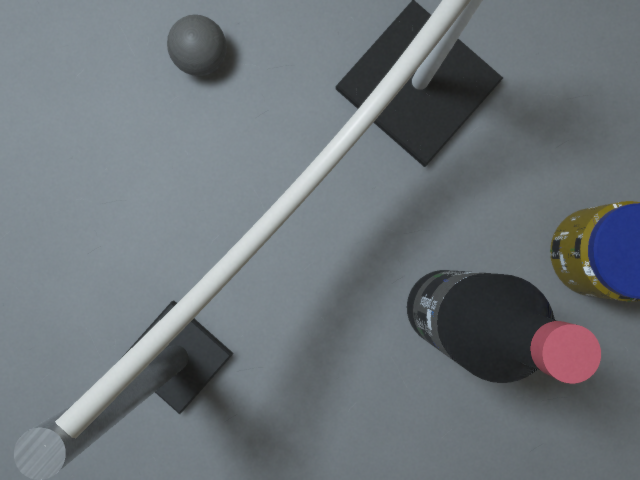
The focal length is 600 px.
foreground pick, the ball at column 196, row 45 vs the bottle at column 499, row 327: bottle
the spot at pixel column 126, row 358 depth (centimetres): 34
Euclidean the bottle at column 499, row 327–the spot at pixel column 126, row 358 (centimetres): 22
distance from camera to the spot at pixel column 603, row 242 (centimetres): 52
the spot at pixel column 246, row 96 z-depth (centimetres): 61
spatial distance the ball at column 196, row 45 to the spot at pixel column 257, row 309 (centimetres): 26
distance from the spot at pixel column 466, row 108 to the spot at pixel column 223, row 204 (centimetres): 26
